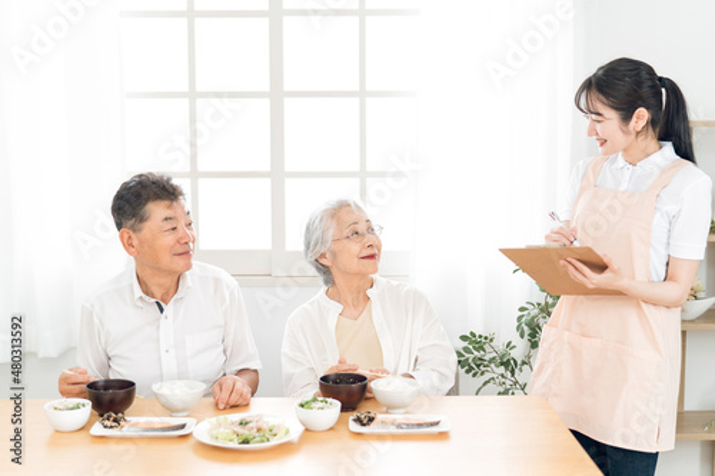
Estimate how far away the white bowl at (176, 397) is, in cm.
187.8
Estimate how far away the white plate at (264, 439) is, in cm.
174.7
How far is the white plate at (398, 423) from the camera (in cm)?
176.0
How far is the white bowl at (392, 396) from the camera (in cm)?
188.1
